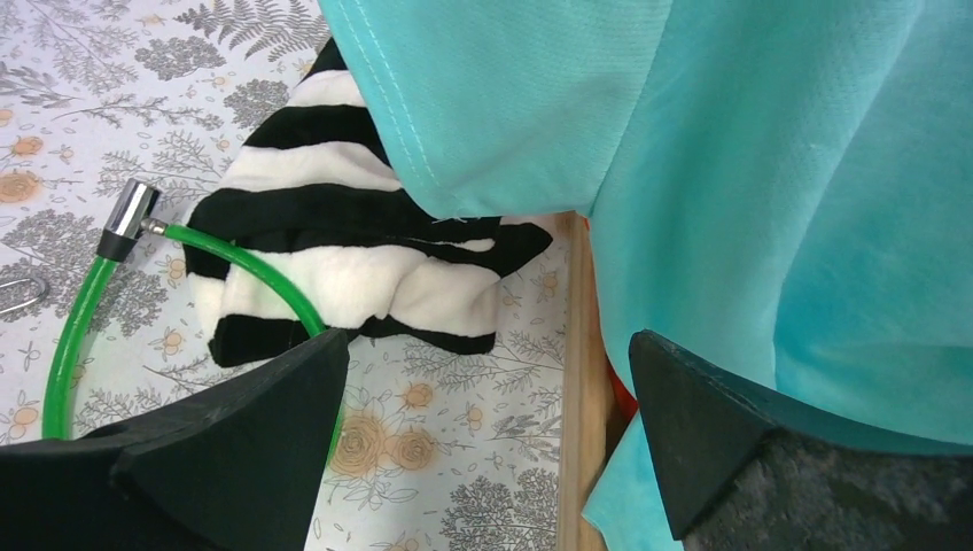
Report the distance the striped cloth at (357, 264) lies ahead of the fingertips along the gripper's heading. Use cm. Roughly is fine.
15cm from the fingertips.

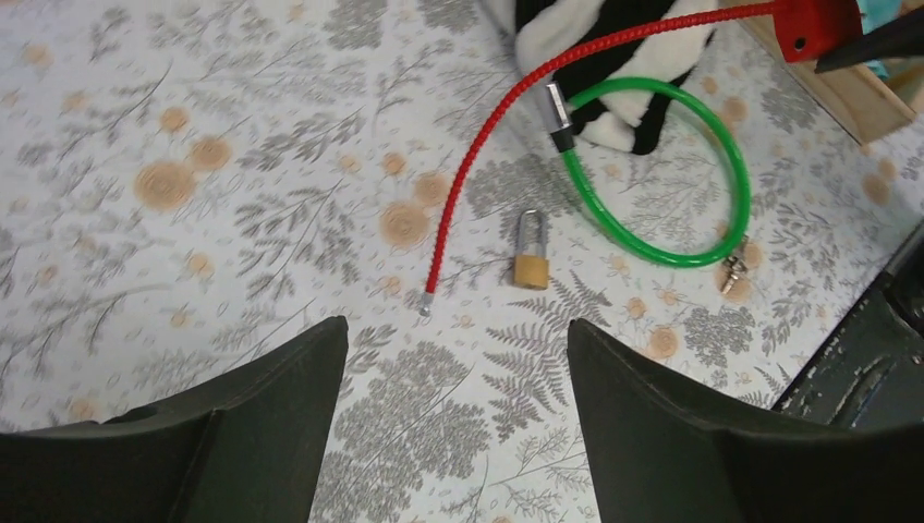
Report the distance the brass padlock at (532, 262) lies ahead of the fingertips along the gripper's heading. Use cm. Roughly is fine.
18cm from the fingertips.

